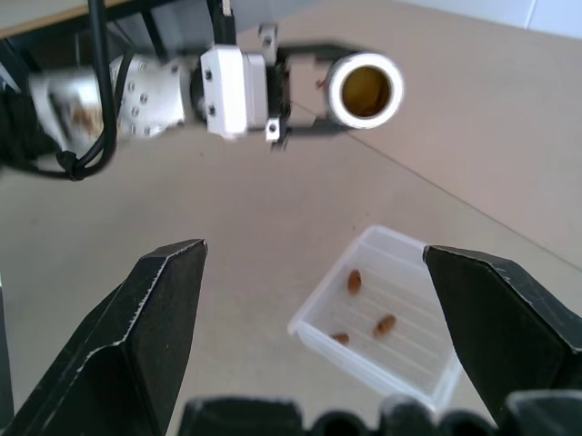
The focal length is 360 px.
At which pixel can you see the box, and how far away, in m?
(386, 318), 0.266 m

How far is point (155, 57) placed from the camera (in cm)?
24.3

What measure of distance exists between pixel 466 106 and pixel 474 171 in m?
0.122

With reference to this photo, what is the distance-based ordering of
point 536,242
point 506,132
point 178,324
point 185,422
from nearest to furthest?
point 185,422
point 178,324
point 536,242
point 506,132

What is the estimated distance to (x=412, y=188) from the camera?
36.3 cm

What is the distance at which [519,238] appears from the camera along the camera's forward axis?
305 millimetres

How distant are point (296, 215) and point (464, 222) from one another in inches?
6.13

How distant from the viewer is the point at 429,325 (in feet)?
0.844

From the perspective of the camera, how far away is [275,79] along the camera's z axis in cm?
22.8

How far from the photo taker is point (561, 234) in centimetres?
30.2

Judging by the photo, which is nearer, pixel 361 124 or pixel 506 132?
pixel 361 124

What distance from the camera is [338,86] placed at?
209 mm

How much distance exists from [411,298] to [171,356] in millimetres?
236

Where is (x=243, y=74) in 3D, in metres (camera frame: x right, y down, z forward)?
(-0.025, -0.082, 0.206)

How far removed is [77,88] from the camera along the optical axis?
23.6 cm

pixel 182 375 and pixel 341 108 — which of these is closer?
pixel 182 375

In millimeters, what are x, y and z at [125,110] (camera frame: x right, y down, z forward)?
(-111, -73, 245)

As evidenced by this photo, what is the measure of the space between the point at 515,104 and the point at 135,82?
1.404 ft
